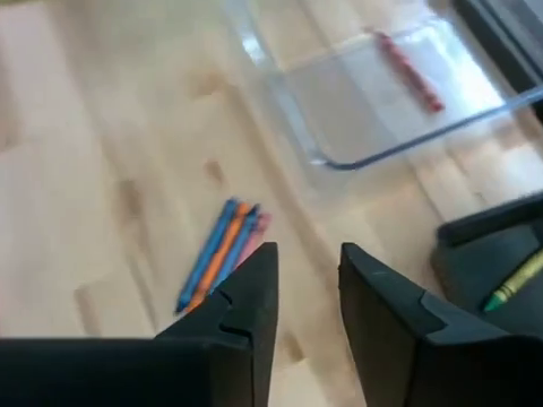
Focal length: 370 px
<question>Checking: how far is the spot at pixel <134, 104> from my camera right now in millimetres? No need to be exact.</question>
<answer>311</answer>
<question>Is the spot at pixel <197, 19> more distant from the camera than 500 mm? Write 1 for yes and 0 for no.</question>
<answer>0</answer>
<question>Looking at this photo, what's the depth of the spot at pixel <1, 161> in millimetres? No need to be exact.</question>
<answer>293</answer>
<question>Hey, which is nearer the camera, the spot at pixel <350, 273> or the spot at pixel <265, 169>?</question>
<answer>spot at pixel <350, 273></answer>
